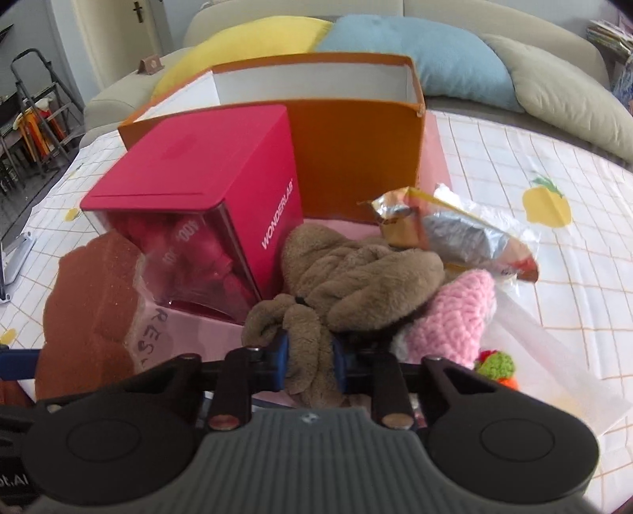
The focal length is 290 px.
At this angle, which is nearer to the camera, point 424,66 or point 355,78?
point 355,78

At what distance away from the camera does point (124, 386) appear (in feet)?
0.209

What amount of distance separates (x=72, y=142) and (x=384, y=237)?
2.713 m

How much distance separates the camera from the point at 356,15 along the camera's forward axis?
56.8 cm

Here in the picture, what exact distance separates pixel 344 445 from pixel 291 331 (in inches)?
3.33

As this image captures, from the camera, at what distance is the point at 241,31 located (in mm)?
560

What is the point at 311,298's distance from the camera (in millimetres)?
142

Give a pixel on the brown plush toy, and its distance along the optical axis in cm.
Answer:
(356, 273), 13.1 cm

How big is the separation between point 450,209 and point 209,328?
0.188 m

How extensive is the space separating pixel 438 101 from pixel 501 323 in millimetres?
459

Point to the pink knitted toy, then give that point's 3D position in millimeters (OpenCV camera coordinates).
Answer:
(455, 316), at (57, 20, 108)

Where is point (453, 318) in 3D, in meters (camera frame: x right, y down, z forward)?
(0.056, 0.021, 0.108)

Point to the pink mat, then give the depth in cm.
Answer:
(190,332), 21.3 cm

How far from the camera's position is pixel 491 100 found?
1.355 ft

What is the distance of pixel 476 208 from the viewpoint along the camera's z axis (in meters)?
0.241

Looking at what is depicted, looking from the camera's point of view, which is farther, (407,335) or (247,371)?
(407,335)

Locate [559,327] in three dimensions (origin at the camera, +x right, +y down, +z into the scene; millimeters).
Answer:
(203, 50, 177)

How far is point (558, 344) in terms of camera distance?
0.169 meters

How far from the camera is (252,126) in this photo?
168 millimetres

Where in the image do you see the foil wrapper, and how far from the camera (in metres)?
(467,233), 0.154 metres

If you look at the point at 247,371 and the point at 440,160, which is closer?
the point at 247,371
